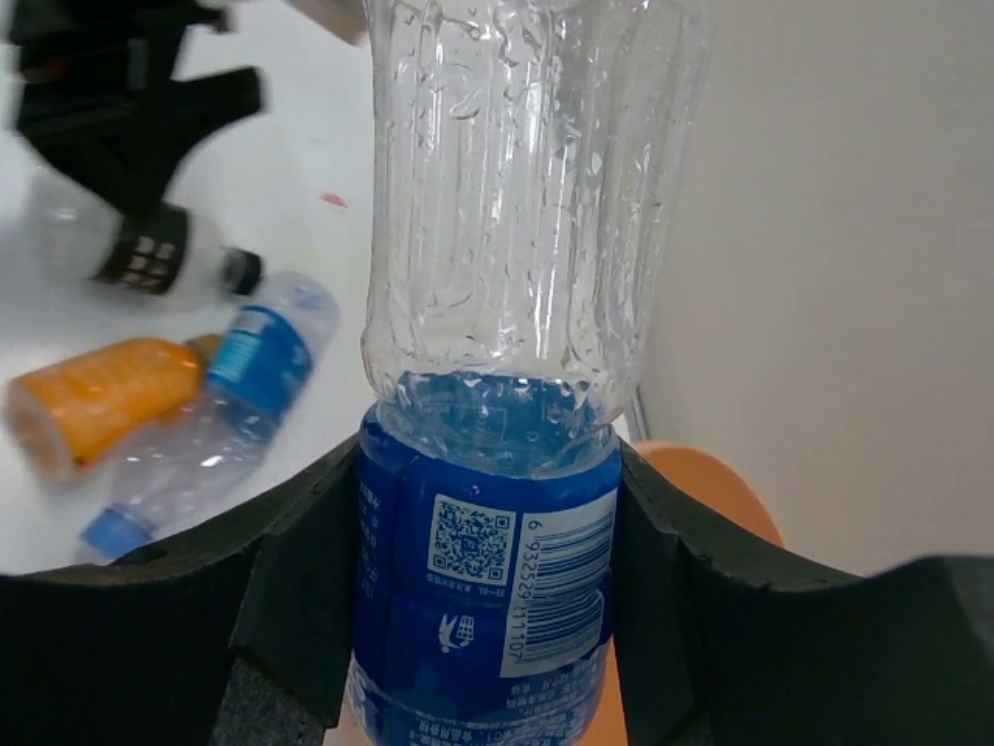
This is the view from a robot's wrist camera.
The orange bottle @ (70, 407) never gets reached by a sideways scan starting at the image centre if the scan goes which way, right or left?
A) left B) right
B) right
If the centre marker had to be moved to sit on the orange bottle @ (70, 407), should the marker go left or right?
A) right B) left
B) left
